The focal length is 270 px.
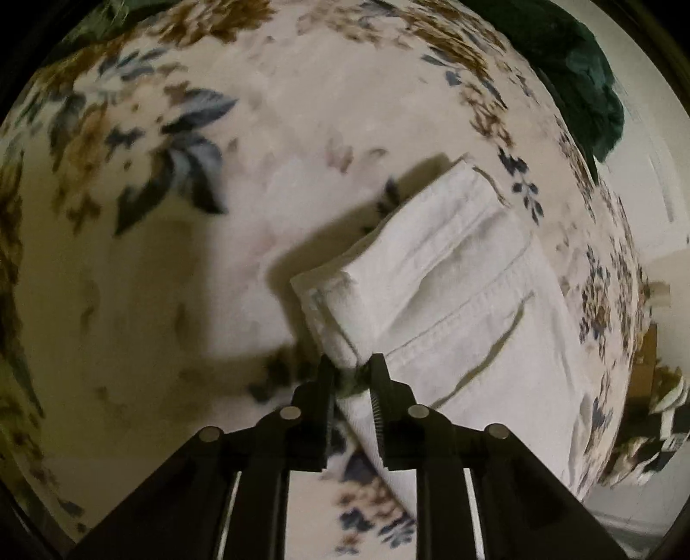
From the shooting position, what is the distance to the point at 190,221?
110 millimetres

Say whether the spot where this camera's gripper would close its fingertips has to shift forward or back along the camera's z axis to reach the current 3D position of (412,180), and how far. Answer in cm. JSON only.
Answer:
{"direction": "forward", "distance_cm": 3.3}

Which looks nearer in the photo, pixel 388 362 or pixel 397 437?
pixel 397 437

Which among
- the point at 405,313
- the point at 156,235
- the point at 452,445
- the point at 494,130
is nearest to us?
the point at 452,445

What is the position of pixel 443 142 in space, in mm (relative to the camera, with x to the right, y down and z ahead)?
(77, -121, 179)

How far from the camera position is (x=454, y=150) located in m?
0.182

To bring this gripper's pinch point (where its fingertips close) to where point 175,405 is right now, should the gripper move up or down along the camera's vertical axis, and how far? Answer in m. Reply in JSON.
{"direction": "down", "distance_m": 0.021}

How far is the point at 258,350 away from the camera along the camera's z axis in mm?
119

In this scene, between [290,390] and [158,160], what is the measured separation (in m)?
0.143

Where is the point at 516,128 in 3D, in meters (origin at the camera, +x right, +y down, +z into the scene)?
(0.215, -0.207, 0.234)

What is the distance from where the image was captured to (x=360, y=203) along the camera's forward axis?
0.148 metres

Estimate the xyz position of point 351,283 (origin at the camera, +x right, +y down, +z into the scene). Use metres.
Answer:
(0.002, -0.004, 0.116)

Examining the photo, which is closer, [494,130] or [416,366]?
[416,366]

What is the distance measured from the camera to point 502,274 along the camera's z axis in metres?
0.163

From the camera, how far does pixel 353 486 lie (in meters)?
0.129

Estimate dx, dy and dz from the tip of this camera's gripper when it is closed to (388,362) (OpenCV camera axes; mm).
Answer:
(22, 2, 4)

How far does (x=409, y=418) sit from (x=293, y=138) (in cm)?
15.2

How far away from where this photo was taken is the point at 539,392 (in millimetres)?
181

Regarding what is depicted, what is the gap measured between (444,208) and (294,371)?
126mm

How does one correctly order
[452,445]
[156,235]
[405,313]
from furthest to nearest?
1. [405,313]
2. [156,235]
3. [452,445]

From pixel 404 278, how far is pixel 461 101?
0.214 m

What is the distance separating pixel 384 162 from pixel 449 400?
15.7 centimetres

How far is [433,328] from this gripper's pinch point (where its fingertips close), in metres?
0.053

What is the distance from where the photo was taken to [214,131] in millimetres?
117

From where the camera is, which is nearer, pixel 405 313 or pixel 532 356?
pixel 405 313

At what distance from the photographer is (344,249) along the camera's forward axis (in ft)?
0.464

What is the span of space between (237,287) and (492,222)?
0.167m
